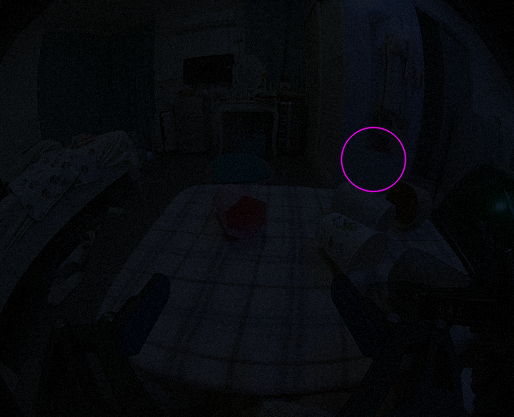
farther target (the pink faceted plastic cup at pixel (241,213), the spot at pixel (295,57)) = the spot at pixel (295,57)
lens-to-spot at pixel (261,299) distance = 206 mm
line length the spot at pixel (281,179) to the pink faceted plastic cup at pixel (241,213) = 1595 mm
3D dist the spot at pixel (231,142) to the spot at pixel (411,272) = 2752 mm
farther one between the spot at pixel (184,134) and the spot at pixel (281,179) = the spot at pixel (184,134)
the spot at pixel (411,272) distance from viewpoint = 149 mm
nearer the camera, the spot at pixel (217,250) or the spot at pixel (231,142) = the spot at pixel (217,250)
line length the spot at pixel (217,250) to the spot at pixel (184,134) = 2570 mm
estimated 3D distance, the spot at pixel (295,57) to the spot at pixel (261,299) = 2925 mm
